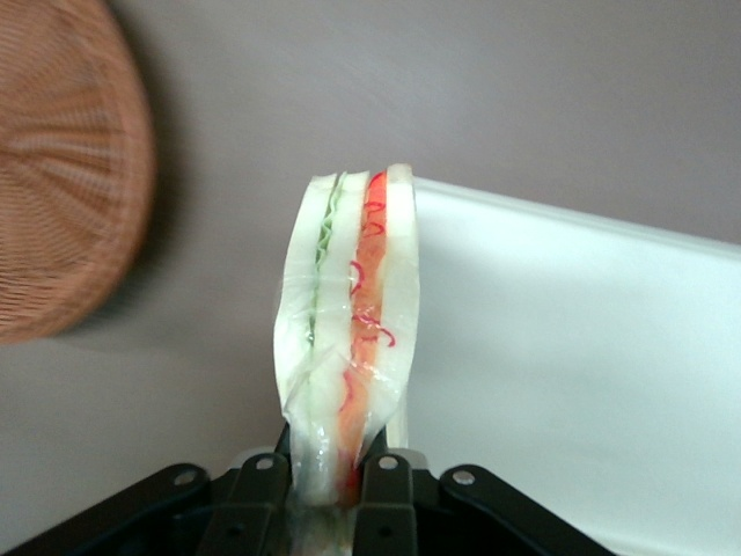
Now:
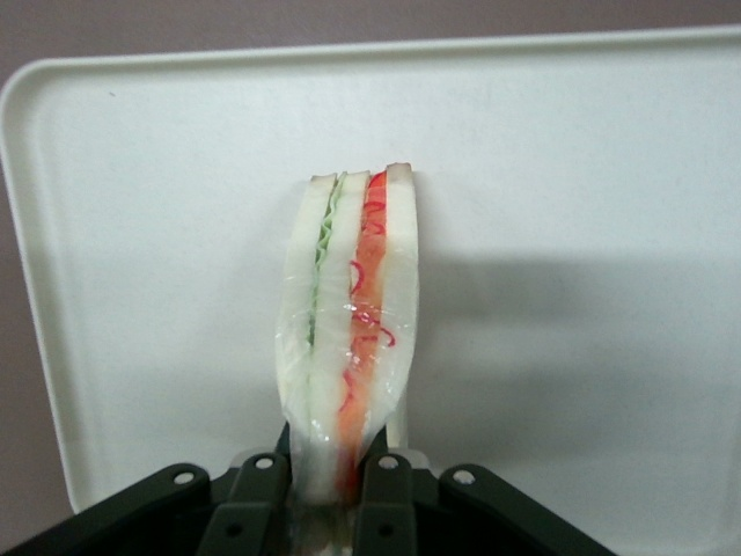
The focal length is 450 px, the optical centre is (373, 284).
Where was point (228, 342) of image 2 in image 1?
[465, 373]
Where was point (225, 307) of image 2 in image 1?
[471, 351]
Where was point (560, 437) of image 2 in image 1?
[658, 476]
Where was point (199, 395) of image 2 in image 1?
[431, 402]
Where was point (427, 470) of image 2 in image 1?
on the gripper
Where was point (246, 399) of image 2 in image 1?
[462, 411]
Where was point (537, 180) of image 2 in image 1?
[697, 323]
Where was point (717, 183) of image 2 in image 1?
out of view
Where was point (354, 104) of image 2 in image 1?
[602, 252]
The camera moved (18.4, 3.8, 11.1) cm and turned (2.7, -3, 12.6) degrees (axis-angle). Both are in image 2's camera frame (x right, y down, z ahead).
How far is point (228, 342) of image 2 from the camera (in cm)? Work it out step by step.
Match in image 1: (465, 373)
Lens distortion: small
Corrected for the turn = (465, 373) rotated by (-2.7, 3, -12.6) degrees = (511, 371)
Disparity in x = 511 − 228 = 283 px
Pixels from centre = 511 − 373 = 138 px
Depth = (focal length × move right − pixels from centre × move ahead) / disparity = (450 × 18.4 − 138 × 11.1) / 283 = (8280 − 1531.8) / 283 = 6748.2 / 283 = 23.8 cm
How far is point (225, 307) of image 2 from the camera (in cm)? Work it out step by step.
Match in image 1: (471, 351)
Lens distortion: small
Corrected for the turn = (471, 351) rotated by (-2.7, 3, -12.6) degrees = (512, 348)
Disparity in x = 512 − 225 = 287 px
Pixels from centre = 512 − 373 = 139 px
Depth = (focal length × move right − pixels from centre × move ahead) / disparity = (450 × 18.4 − 139 × 11.1) / 287 = (8280 − 1542.9) / 287 = 6737.1 / 287 = 23.5 cm
